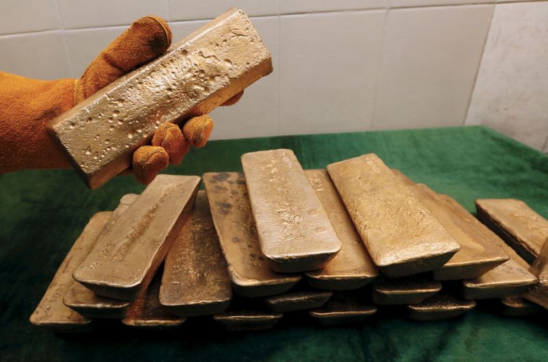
Q: Find the depth of the gold ingot at (162, 94). (in centimeters)
A: 54.6 centimeters
Q: How wide does the gold ingot at (162, 94) measure (centimeters)?
A: 6.6 centimeters
Q: From end to end, how long is the gold ingot at (162, 94) (centimeters)?
A: 22.5 centimeters
